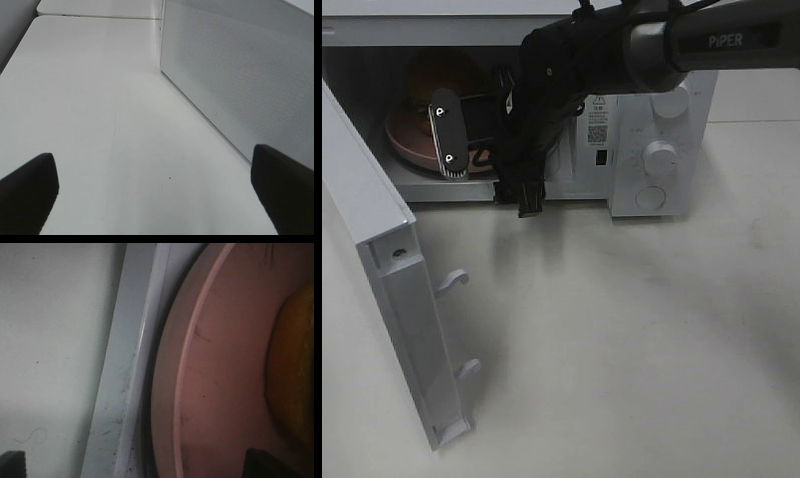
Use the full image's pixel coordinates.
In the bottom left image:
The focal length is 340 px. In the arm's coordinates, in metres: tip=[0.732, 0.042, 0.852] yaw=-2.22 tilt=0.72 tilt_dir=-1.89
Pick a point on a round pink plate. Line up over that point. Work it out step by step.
Round pink plate: pixel (216, 406)
Spot straight below the gripper: (33, 427)
Gap right in the picture ≈ 0.083 m
Gap up in the picture ≈ 0.010 m
Picture right, in the arm's axes = (cos(yaw), sin(yaw)) = (cos(-2.22), sin(-2.22)) = (-0.605, -0.797)
Picture up, in the arm's axes = (-sin(yaw), cos(yaw)) = (0.797, -0.605)
Move = gap right × picture right + gap up × picture up = 0.083 × (-0.605, -0.797) + 0.010 × (0.797, -0.605) = (-0.042, -0.072) m
New position = tip + move = (0.732, 0.042) + (-0.042, -0.072) = (0.690, -0.030) m
Length of the move = √((-0.042)² + (-0.072)²) = 0.083 m
Already lined up (within 0.02 m)? 0.083 ≥ 0.02, so no
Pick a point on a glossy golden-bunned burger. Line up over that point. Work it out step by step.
Glossy golden-bunned burger: pixel (300, 371)
Spot straight below the gripper: (33, 427)
Gap right in the picture ≈ 0.125 m
Gap up in the picture ≈ 0.029 m
Picture right, in the arm's axes = (cos(yaw), sin(yaw)) = (cos(-2.22), sin(-2.22)) = (-0.605, -0.797)
Picture up, in the arm's axes = (-sin(yaw), cos(yaw)) = (0.797, -0.605)
Move = gap right × picture right + gap up × picture up = 0.125 × (-0.605, -0.797) + 0.029 × (0.797, -0.605) = (-0.053, -0.117) m
New position = tip + move = (0.732, 0.042) + (-0.053, -0.117) = (0.679, -0.075) m
Length of the move = √((-0.053)² + (-0.117)²) = 0.128 m
Already lined up (within 0.02 m)? 0.128 ≥ 0.02, so no
